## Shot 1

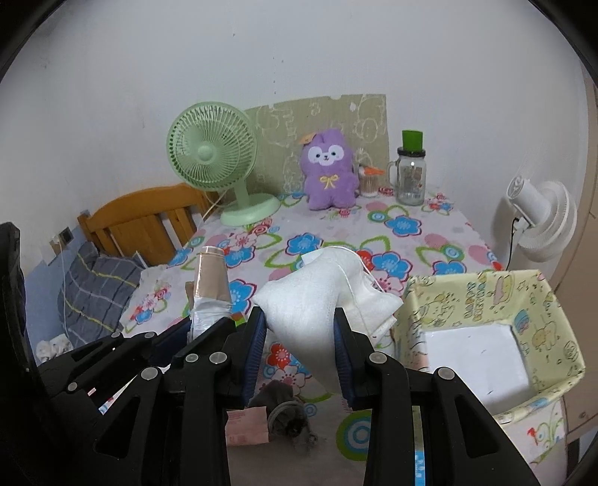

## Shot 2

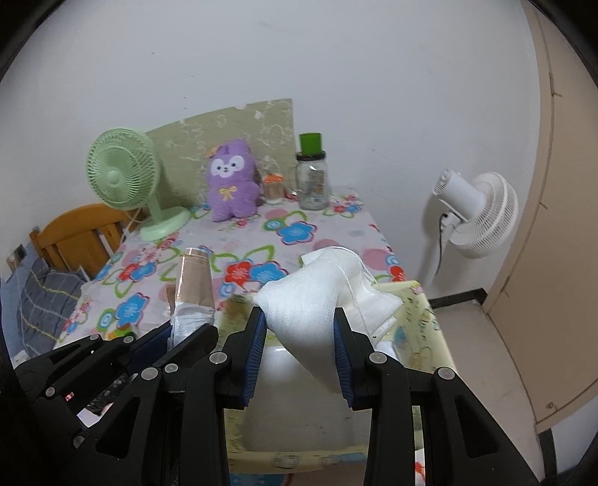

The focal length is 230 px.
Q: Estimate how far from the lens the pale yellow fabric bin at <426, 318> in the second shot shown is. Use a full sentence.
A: From where the picture was taken, the pale yellow fabric bin at <426, 318> in the second shot shown is about 17.8 cm away.
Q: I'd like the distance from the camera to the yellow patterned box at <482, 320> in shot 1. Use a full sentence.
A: From the lens, the yellow patterned box at <482, 320> in shot 1 is about 21.0 cm away.
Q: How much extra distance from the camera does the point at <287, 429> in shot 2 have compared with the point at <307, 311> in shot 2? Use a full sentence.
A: Along the optical axis, the point at <287, 429> in shot 2 is offset behind the point at <307, 311> in shot 2 by 7.4 cm.
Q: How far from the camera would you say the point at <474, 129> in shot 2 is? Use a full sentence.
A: The picture puts the point at <474, 129> in shot 2 at a depth of 52.3 cm.
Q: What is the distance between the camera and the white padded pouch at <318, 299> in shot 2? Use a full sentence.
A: The picture puts the white padded pouch at <318, 299> in shot 2 at a depth of 11.2 cm.
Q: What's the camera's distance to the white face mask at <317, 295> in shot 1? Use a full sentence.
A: Measured from the camera, the white face mask at <317, 295> in shot 1 is 11.5 cm away.
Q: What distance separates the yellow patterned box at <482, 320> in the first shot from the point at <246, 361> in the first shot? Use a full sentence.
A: A straight line from the yellow patterned box at <482, 320> in the first shot to the point at <246, 361> in the first shot would be 28.6 cm long.
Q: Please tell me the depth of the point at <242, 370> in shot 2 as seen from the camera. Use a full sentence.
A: The camera depth at the point at <242, 370> in shot 2 is 7.3 cm.
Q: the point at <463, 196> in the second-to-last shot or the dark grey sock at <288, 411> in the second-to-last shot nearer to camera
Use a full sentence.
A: From the camera's viewpoint, the closer of the point at <463, 196> in the second-to-last shot and the dark grey sock at <288, 411> in the second-to-last shot is the dark grey sock at <288, 411> in the second-to-last shot.
